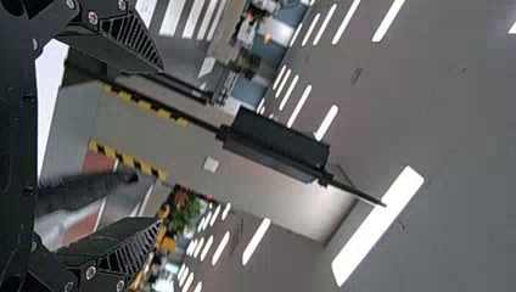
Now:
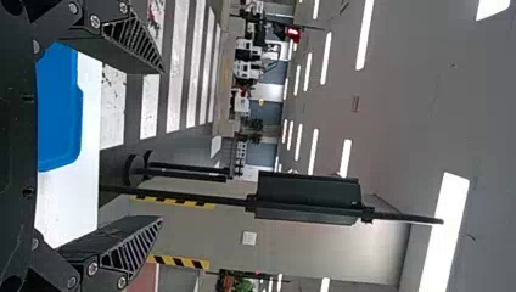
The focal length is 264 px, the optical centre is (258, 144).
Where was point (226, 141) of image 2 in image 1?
[219, 66]
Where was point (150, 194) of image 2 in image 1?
[126, 89]
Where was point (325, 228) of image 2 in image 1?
[283, 178]
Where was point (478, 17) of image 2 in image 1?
[511, 31]
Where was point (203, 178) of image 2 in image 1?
[185, 94]
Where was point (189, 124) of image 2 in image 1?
[185, 34]
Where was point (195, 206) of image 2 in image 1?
[168, 118]
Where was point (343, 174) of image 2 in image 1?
[319, 137]
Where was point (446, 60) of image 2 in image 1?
[460, 62]
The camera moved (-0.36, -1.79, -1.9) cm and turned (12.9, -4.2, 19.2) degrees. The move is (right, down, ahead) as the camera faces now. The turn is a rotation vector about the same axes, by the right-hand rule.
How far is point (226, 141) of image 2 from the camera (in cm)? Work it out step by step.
In image 1: (219, 66)
Lens distortion: small
With the camera's turn undone = (219, 66) rotated by (-12.9, 4.2, -19.2) degrees = (227, 140)
Shift in x = 227 - 226 = 1 px, too small to triangulate
Depth ~ 818.7 cm
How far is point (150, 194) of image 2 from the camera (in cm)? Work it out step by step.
In image 1: (126, 89)
Lens distortion: small
With the camera's turn undone = (126, 89) rotated by (-12.9, 4.2, -19.2) degrees = (149, 190)
Shift in y = 190 - 194 = -4 px, too small to triangulate
Depth ~ 174.2 cm
